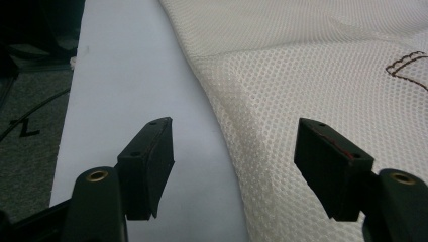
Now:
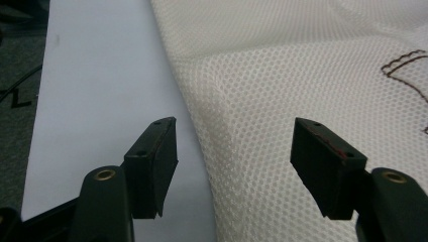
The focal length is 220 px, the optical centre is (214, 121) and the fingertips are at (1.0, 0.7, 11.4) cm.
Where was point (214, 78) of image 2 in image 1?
[234, 72]
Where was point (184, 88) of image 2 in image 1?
[206, 82]
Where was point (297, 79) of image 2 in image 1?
[309, 75]
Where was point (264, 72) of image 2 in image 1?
[280, 68]
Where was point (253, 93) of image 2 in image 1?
[271, 86]
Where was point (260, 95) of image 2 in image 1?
[277, 88]
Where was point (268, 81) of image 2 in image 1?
[283, 76]
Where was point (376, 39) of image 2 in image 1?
[377, 43]
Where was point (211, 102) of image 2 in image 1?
[233, 92]
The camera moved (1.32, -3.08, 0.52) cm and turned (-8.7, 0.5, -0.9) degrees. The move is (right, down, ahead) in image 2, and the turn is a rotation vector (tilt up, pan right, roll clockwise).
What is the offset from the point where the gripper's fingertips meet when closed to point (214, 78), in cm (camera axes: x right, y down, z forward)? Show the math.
Same point in image 1: (234, 72)
Lens distortion: small
Without the rotation = (234, 72) rotated by (8.7, -0.5, 0.9) degrees = (234, 36)
Shift in y = 36 - 78 = -42 px
Pixels from centre = 36 - 121 = -85 px
Depth = (focal length * move down - pixels from centre * move ahead) / shift = (220 * (-3.08) - (-85) * 0.52) / (-42) = (-677.6 - (-44.2)) / (-42) = -633.4 / (-42) = 15.1 cm
Right of the camera = (x - centre x) * depth / focal length = (214 - 214) * 15.1 / 220 = 0.0 cm
Down from the camera = (y - centre y) * depth / focal length = (78 - 121) * 15.1 / 220 = -3.0 cm
Offset = (right, down, depth) - fingertips = (0.0, -3.0, 15.1) - (1.0, 0.7, 11.4) = (-1.0, -3.7, 3.7) cm
Is that point where the fingertips would close? no
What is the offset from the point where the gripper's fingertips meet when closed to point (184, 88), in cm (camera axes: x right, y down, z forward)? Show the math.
Same point in image 1: (206, 82)
Lens distortion: small
Without the rotation = (206, 82) rotated by (8.7, -0.5, 0.9) degrees = (205, 46)
Shift in y = 46 - 88 = -42 px
Pixels from centre = 46 - 121 = -75 px
Depth = (focal length * move down - pixels from centre * move ahead) / shift = (220 * (-3.08) - (-75) * 0.52) / (-42) = (-677.6 - (-39)) / (-42) = -638.6 / (-42) = 15.2 cm
Right of the camera = (x - centre x) * depth / focal length = (184 - 214) * 15.2 / 220 = -2.1 cm
Down from the camera = (y - centre y) * depth / focal length = (88 - 121) * 15.2 / 220 = -2.3 cm
Offset = (right, down, depth) - fingertips = (-2.1, -2.3, 15.2) - (1.0, 0.7, 11.4) = (-3.1, -3.0, 3.8) cm
Is that point where the fingertips would close? no
